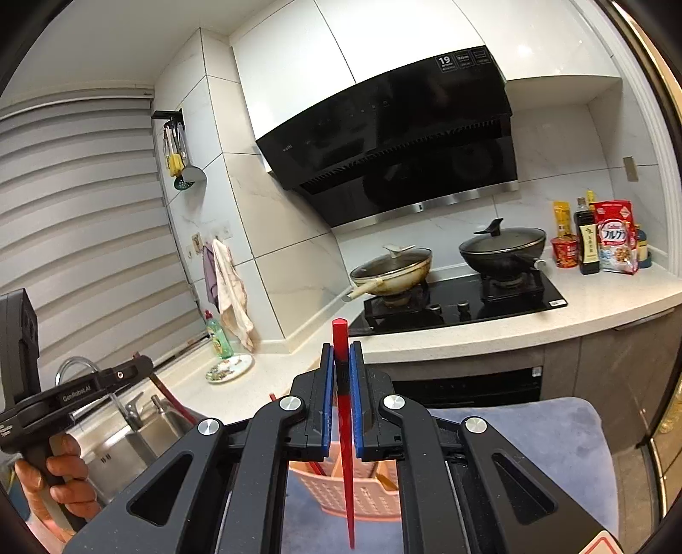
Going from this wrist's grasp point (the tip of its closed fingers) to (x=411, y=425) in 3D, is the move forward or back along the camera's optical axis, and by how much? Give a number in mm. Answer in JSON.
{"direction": "back", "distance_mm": 64}

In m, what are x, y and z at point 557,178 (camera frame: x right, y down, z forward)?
(0.915, -0.459, 0.776)

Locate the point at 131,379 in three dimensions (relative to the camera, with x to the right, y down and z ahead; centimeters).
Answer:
(-17.8, 7.8, 16.0)

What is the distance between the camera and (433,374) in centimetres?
69.5

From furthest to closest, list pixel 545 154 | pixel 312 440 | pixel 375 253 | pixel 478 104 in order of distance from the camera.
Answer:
pixel 375 253
pixel 545 154
pixel 478 104
pixel 312 440

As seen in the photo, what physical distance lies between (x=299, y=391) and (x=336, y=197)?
1.097 metres

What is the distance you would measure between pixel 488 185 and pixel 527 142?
301 millimetres

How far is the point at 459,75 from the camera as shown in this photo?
1.742 ft

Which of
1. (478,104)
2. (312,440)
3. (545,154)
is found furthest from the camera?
(545,154)

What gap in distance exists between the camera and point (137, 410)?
2.088 feet

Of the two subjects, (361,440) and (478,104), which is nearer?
(361,440)

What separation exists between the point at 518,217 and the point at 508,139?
1.174 feet

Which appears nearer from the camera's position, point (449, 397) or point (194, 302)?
point (449, 397)

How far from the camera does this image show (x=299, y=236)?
1.076m

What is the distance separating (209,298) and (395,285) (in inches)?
27.00

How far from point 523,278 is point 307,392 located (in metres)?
0.940

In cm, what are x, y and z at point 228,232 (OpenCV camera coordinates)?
(-40.3, -19.2, 85.8)

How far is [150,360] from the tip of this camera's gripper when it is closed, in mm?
194

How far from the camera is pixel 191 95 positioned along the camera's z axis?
740 mm

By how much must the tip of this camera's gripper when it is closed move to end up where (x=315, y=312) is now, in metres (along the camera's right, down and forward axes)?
(-0.112, 0.069, 0.956)

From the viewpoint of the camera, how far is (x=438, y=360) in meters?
0.671

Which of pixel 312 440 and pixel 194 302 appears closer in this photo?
pixel 312 440

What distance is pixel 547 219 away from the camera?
85.9 cm

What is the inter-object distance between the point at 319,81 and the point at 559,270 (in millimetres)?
1115

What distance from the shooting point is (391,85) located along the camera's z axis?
62.1cm

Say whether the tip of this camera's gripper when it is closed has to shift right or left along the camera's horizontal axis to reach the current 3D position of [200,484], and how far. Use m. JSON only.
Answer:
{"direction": "left", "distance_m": 0.034}

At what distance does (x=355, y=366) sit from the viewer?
0.326 feet
